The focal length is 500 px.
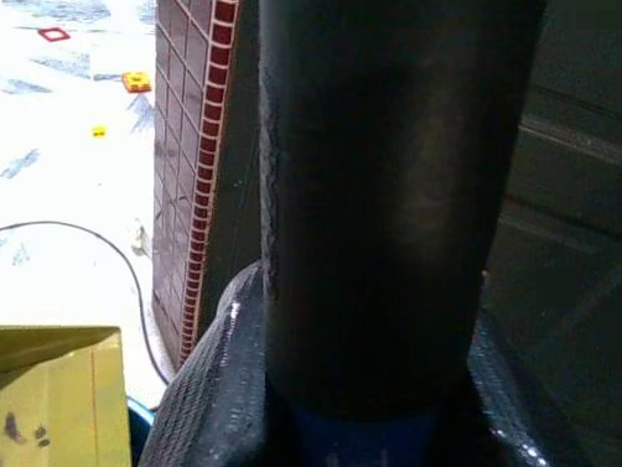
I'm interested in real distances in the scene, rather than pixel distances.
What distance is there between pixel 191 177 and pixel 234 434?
0.50m

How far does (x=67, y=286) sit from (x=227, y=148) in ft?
1.87

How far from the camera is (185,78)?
485 mm

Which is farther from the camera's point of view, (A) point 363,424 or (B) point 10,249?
(B) point 10,249

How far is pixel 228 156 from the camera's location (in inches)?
19.42

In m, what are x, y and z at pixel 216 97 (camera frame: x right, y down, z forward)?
(-0.084, -0.121, 0.446)

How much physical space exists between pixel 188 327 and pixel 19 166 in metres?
0.62

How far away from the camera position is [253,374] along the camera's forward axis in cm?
6.0

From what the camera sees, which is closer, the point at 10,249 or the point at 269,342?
the point at 269,342

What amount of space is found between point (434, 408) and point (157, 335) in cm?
87.7

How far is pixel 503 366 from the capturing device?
0.204ft

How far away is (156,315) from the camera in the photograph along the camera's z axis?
2.856 ft

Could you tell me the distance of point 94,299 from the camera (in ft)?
2.91

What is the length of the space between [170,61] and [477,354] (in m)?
0.52

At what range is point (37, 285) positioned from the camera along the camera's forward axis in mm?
876

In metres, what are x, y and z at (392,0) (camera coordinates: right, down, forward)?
(0.008, -0.023, 0.051)

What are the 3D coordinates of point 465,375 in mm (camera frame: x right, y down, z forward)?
(19, 17, 61)

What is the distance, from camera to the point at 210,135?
477mm

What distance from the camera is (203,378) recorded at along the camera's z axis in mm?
60
